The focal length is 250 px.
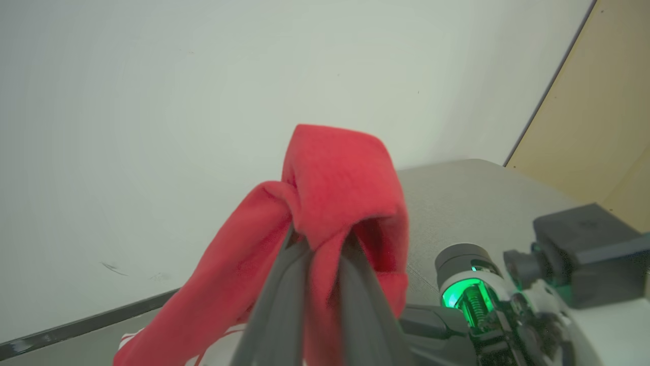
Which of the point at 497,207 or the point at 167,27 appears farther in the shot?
the point at 497,207

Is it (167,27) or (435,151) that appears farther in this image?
(435,151)

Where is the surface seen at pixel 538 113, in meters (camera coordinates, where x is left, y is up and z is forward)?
(-1.321, 0.385, 1.483)

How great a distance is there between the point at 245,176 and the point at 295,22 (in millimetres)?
336

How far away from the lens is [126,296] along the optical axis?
0.552 m

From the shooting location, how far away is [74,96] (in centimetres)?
34.1

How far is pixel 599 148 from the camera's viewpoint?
127.7 cm

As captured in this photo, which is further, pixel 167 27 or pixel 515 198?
pixel 515 198

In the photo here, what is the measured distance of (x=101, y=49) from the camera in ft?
1.097

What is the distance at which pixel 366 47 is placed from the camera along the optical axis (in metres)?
0.579

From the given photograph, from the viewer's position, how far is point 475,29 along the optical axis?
76.7cm

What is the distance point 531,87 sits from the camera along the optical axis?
1.303 meters

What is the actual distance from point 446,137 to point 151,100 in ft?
3.269

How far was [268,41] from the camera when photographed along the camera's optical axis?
0.457 meters

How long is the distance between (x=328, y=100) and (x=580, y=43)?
4.992ft

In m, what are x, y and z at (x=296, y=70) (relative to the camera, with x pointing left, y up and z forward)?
(0.055, 0.218, 0.515)

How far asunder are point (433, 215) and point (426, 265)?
0.154 metres
